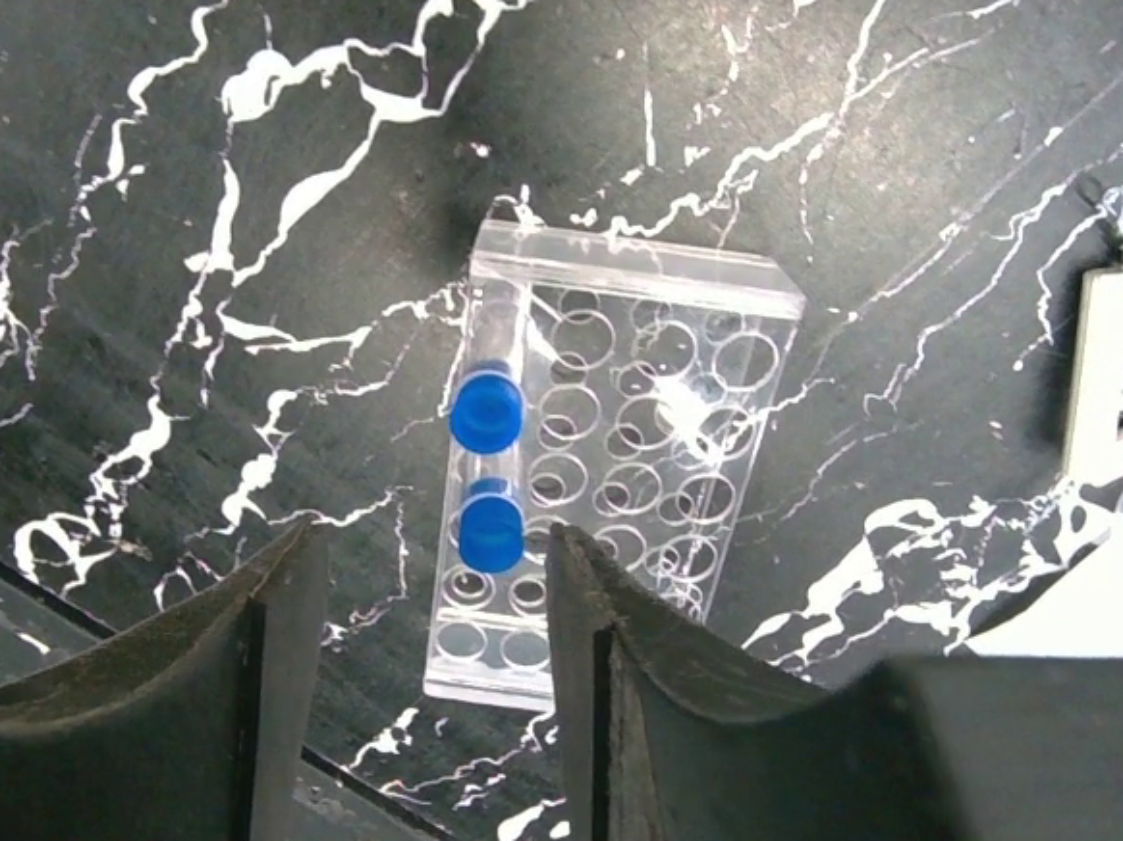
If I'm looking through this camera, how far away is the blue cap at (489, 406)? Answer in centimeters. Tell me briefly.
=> Maybe 14.7 centimetres.
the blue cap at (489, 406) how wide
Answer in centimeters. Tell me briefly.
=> Somewhere near 1.4 centimetres.
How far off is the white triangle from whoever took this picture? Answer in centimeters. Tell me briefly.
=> Looks like 22.2 centimetres.
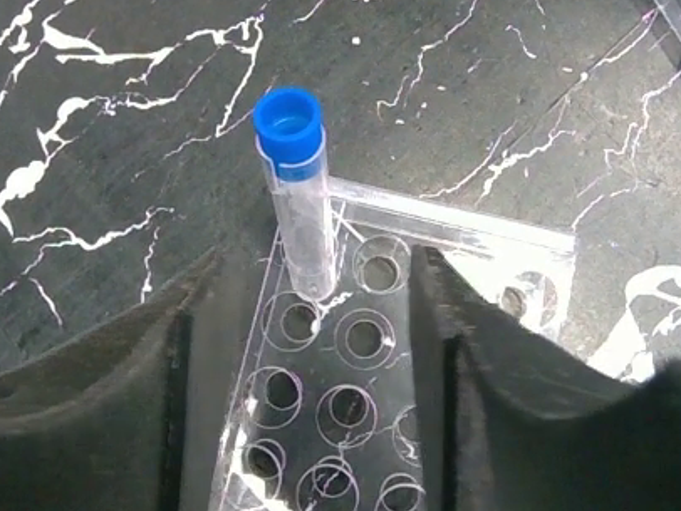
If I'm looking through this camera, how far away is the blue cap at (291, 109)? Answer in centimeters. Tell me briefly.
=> Maybe 13.7 centimetres.
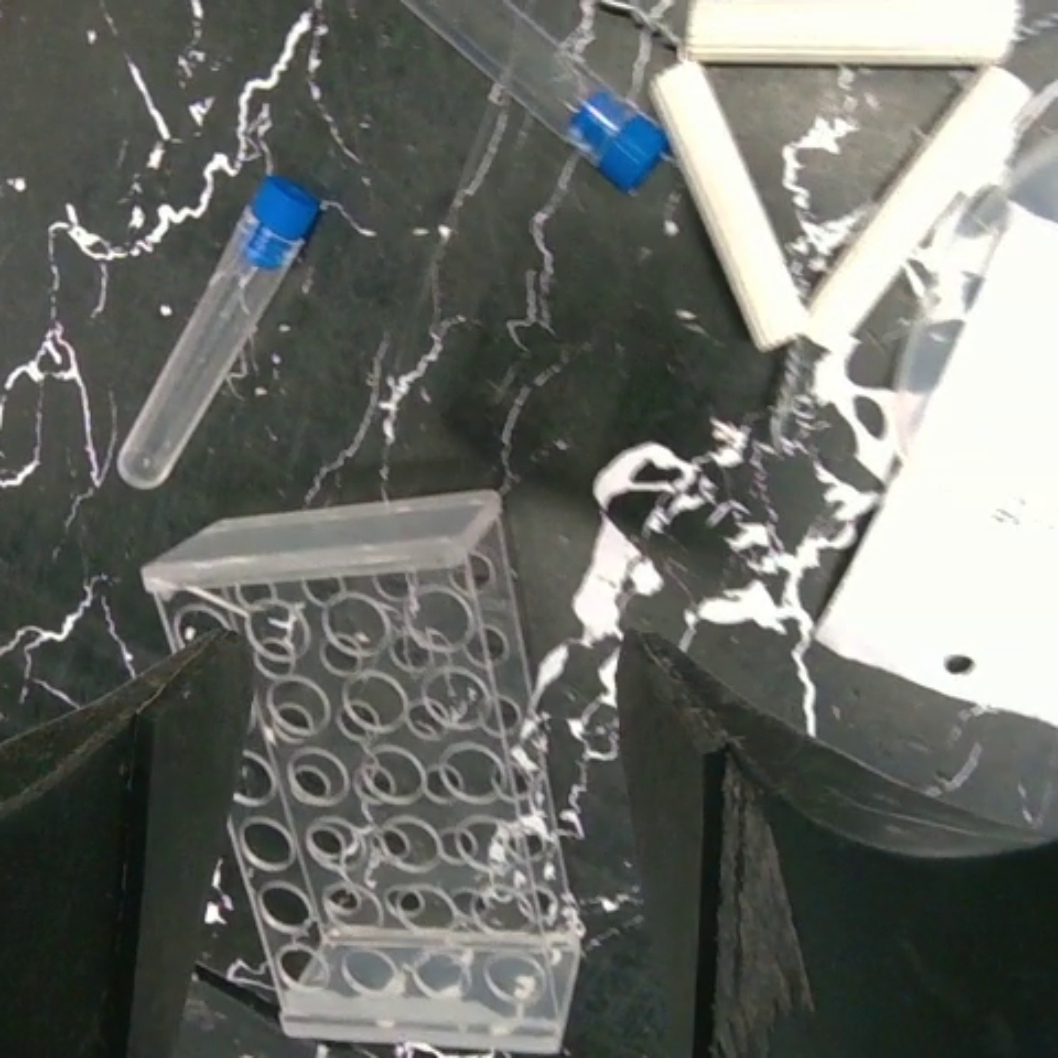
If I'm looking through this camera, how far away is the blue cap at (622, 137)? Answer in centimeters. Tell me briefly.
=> Maybe 17.9 centimetres.
